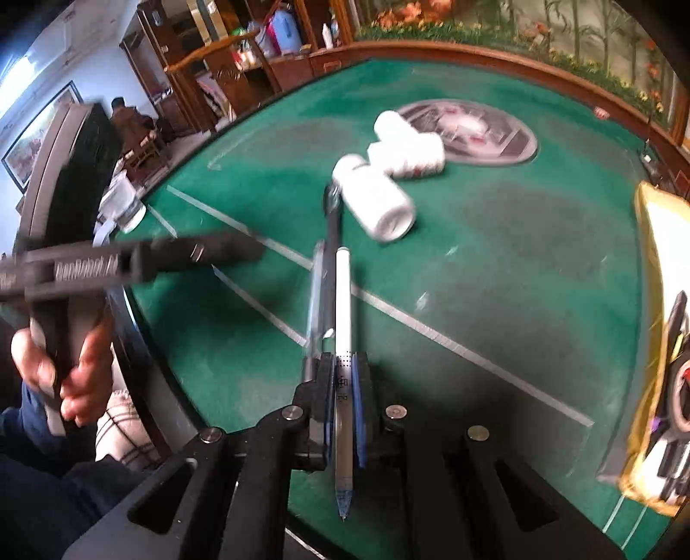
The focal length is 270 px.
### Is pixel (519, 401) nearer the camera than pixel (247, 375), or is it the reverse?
Pixel (519, 401).

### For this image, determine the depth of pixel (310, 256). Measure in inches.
8 inches.

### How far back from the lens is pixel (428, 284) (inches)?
6 inches.

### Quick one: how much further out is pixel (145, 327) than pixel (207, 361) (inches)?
1 inch.

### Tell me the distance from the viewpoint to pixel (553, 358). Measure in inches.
5 inches.

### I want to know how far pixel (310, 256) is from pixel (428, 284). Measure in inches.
3 inches.

